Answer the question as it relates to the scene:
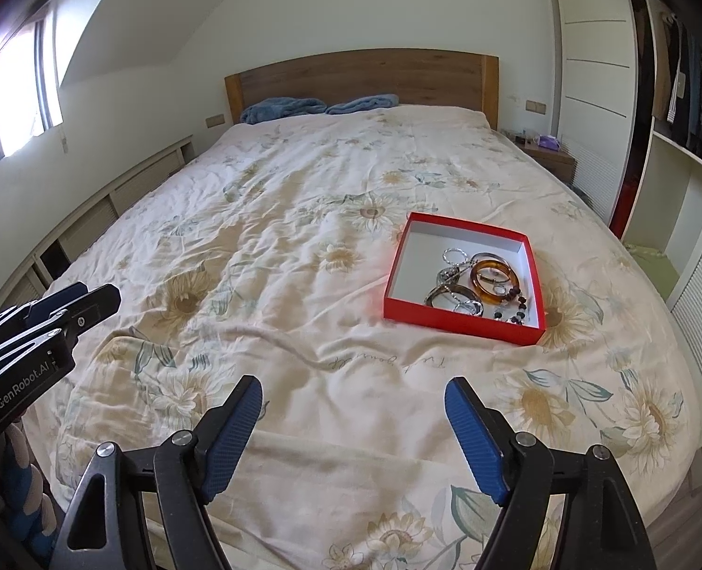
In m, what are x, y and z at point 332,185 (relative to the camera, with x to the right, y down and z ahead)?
(-0.047, -0.251, 0.697)

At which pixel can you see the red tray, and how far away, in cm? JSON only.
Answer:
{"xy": [464, 324], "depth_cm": 31.5}

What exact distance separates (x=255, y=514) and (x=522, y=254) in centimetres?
50.4

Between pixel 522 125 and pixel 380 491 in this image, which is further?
pixel 522 125

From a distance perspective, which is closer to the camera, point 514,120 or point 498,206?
point 498,206

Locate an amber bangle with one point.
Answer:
(494, 277)

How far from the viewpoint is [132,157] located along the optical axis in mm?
1343

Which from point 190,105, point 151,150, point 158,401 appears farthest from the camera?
point 190,105

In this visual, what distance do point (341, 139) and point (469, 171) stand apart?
23.27 inches

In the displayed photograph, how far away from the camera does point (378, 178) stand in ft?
2.31

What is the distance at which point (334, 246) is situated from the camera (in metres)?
0.48

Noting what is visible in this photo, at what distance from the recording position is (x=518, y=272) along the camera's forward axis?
0.40 meters

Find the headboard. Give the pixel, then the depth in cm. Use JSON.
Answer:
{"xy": [361, 78], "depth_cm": 152.2}

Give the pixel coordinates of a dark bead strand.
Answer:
(518, 308)

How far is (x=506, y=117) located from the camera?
1575 millimetres

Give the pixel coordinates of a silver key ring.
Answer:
(454, 256)

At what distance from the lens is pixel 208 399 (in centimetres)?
26.7

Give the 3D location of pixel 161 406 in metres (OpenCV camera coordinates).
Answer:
(-0.220, 0.137, 0.259)

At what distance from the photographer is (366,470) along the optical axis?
0.21 m

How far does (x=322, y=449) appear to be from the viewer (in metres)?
0.23

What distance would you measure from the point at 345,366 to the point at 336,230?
11.12 inches

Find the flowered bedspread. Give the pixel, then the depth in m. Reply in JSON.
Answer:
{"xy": [300, 247], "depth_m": 0.507}

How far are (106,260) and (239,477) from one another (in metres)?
0.73
